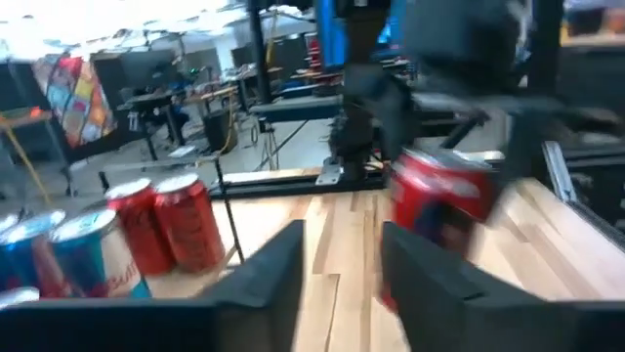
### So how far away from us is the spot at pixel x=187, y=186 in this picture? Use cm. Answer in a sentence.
The spot at pixel x=187, y=186 appears at a camera distance of 38.4 centimetres.

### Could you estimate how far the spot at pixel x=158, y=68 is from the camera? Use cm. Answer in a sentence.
The camera sees the spot at pixel x=158, y=68 at a depth of 383.1 centimetres.

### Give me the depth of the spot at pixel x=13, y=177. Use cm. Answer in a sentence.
From the lens, the spot at pixel x=13, y=177 is about 343.5 centimetres away.

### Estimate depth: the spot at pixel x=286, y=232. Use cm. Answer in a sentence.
The z-distance from the camera to the spot at pixel x=286, y=232 is 9.5 centimetres.

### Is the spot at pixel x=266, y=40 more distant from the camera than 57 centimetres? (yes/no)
yes

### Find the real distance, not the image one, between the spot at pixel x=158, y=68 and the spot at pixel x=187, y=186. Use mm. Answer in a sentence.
The segment joining the spot at pixel x=158, y=68 and the spot at pixel x=187, y=186 has a length of 4098 millimetres.

